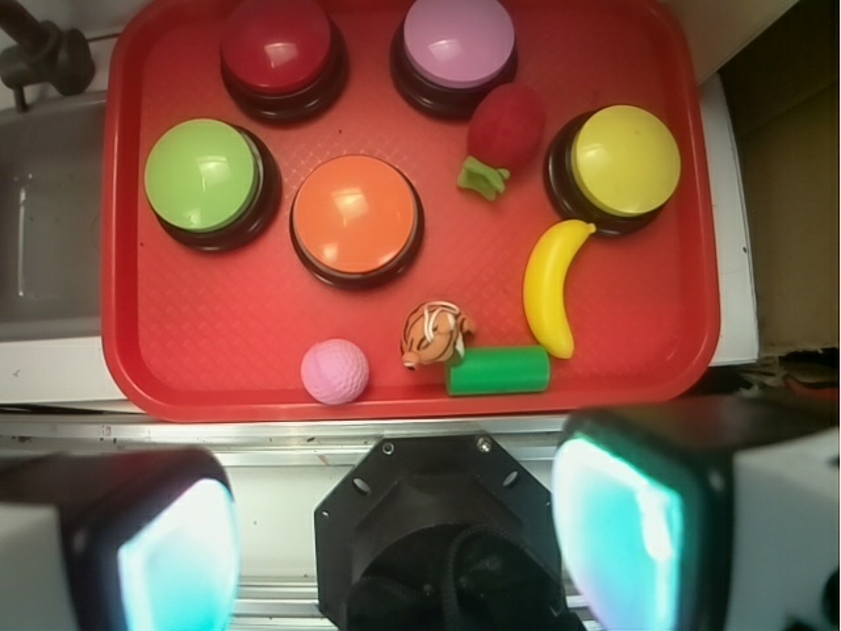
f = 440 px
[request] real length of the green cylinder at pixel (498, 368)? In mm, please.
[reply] about 62 millimeters
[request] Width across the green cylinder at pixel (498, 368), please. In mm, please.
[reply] about 30 millimeters
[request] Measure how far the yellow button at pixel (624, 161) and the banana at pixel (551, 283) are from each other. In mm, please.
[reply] about 86 millimeters
